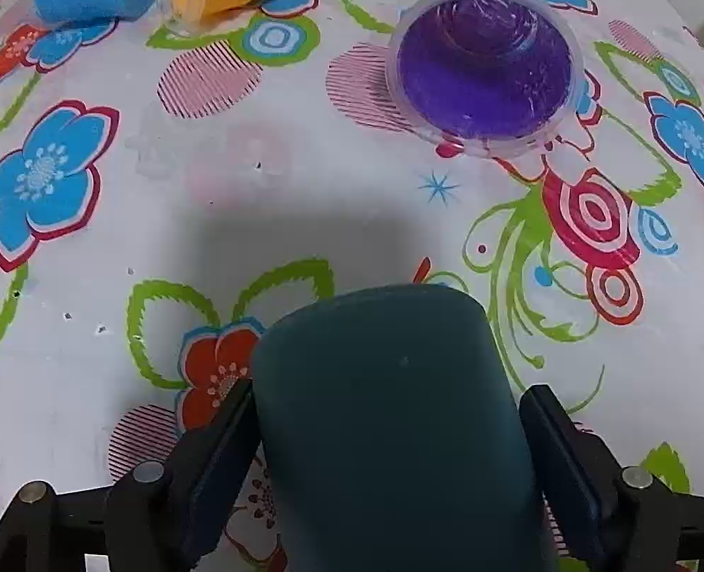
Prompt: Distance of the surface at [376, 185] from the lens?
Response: 16.8 centimeters.

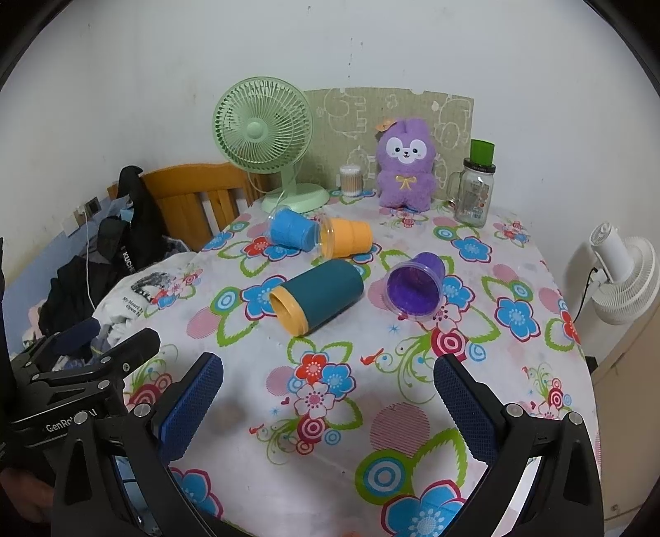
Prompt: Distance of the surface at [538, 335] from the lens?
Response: 25.9 centimeters.

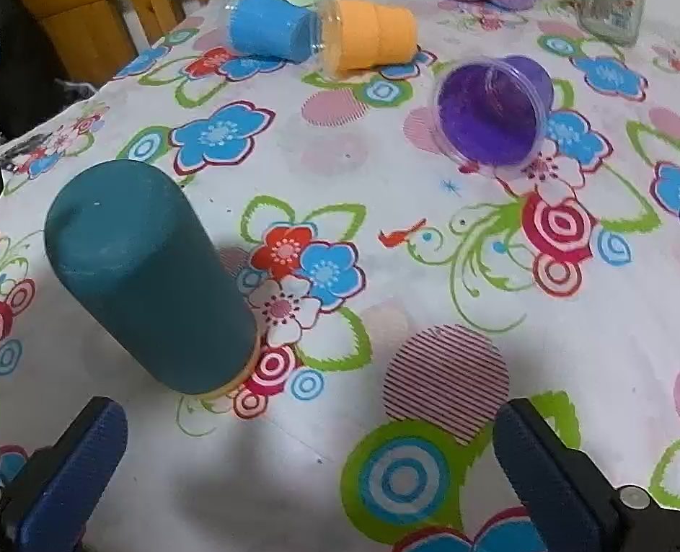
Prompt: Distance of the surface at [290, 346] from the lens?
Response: 21.7 centimeters.

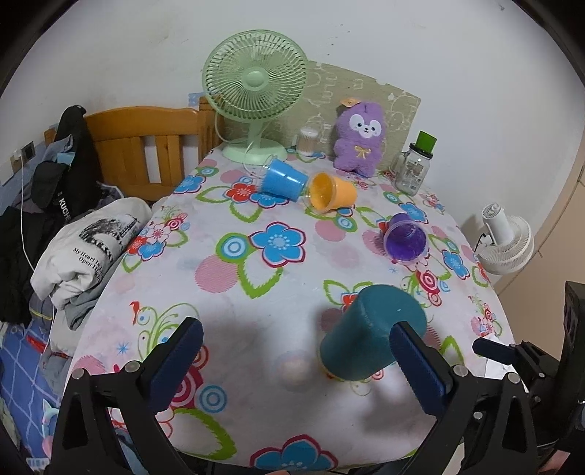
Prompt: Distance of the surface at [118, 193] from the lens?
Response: 66.1 centimeters.

